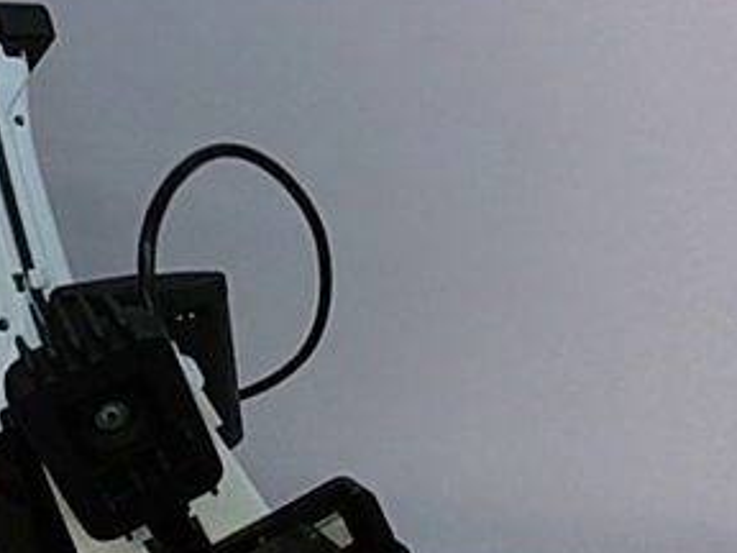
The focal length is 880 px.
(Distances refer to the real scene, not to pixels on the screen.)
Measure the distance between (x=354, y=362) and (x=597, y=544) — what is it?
1.035 feet

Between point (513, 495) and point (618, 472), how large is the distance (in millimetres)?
99

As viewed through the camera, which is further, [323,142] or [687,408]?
[687,408]

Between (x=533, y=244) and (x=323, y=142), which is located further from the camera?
(x=533, y=244)

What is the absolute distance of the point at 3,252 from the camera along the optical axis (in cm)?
34.9

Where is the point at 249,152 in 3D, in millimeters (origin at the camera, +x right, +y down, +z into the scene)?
(-86, -89, 622)

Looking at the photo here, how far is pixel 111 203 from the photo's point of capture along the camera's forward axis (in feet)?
2.10

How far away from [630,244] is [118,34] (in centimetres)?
42.8

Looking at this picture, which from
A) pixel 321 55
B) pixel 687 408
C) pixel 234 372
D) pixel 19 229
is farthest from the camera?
pixel 687 408

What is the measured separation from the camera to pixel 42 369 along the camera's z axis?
0.535 feet

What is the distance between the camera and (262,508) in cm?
22.7

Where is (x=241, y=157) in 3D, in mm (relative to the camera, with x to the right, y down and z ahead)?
(-92, -86, 623)

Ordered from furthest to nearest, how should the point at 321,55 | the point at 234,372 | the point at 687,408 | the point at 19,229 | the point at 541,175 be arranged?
the point at 687,408 > the point at 541,175 > the point at 321,55 > the point at 19,229 > the point at 234,372

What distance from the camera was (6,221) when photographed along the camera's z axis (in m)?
0.35

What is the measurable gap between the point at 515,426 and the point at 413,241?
0.639 feet

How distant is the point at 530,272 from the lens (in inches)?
27.02

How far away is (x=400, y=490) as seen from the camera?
757 millimetres

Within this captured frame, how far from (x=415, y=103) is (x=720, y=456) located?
1.471 feet

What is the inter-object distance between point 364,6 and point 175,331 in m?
0.39

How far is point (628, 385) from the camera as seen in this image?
735 mm

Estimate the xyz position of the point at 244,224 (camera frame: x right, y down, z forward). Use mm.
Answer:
(-94, -39, 655)

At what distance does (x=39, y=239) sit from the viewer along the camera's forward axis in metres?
0.36
